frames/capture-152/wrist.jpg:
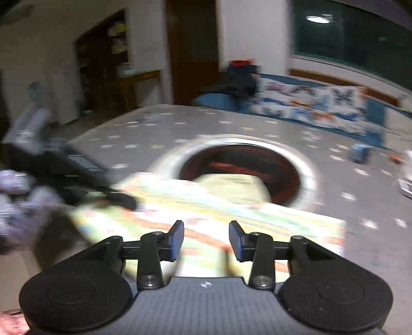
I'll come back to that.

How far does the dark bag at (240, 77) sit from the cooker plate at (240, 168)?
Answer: 1.60 meters
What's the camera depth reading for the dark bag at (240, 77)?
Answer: 1.62 meters
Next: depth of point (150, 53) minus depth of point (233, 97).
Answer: 0.82 meters
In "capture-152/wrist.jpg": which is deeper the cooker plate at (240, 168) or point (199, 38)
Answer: point (199, 38)
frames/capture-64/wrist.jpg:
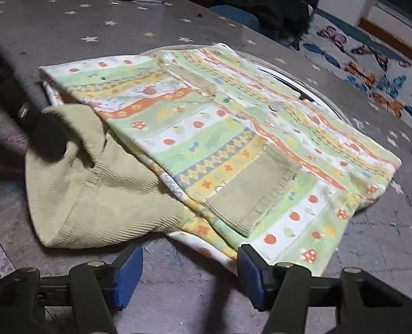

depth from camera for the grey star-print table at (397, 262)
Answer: 0.23 meters
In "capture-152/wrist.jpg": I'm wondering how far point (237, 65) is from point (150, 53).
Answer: 1.57 meters
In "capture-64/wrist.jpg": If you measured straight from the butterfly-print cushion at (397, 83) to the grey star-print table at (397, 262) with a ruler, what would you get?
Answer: 1.82 meters
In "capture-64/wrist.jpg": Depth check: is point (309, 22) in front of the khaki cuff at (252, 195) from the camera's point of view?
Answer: no
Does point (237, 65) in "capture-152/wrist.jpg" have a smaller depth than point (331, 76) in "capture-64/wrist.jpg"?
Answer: no
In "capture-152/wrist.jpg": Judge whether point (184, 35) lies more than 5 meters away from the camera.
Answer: no
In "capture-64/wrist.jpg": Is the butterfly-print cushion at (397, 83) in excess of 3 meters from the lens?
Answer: no
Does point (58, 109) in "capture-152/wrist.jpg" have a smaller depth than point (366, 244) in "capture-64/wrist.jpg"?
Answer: no
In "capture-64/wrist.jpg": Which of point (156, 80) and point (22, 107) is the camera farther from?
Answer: point (156, 80)
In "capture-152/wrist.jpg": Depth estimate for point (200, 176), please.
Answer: 0.33 meters
